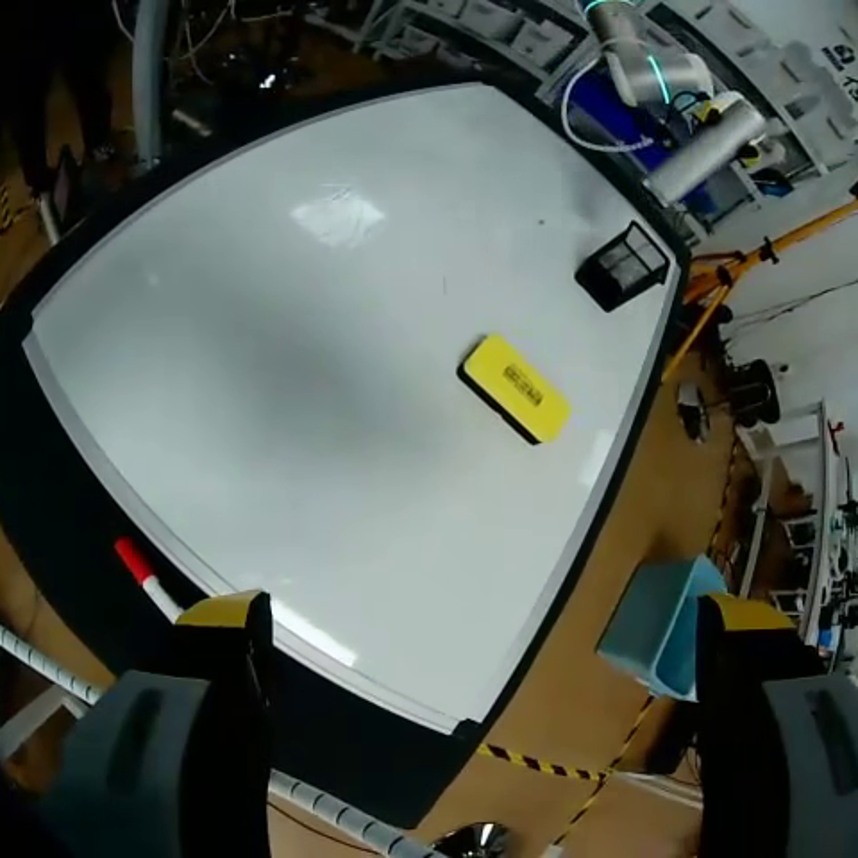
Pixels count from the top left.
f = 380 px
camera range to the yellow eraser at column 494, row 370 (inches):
13
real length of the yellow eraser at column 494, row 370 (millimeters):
111
